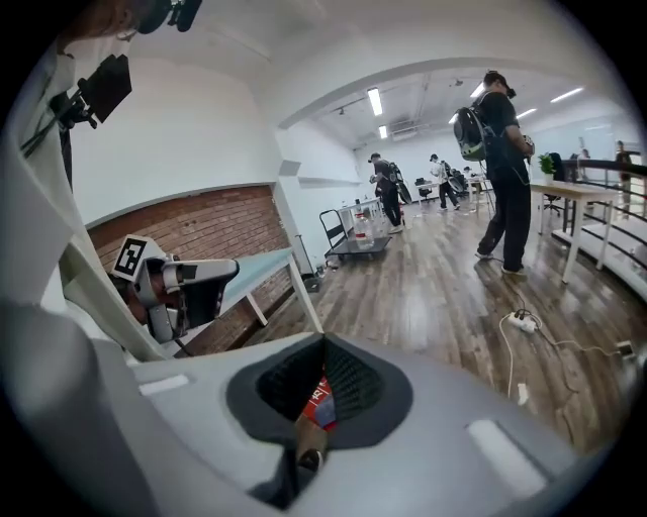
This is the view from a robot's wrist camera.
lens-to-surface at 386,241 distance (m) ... 2.23
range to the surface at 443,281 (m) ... 1.23
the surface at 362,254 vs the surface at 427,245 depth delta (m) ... 0.46
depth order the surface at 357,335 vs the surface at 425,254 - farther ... surface at 425,254
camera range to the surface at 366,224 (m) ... 2.08
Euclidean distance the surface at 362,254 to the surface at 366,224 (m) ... 0.58
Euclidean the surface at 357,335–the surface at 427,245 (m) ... 1.77
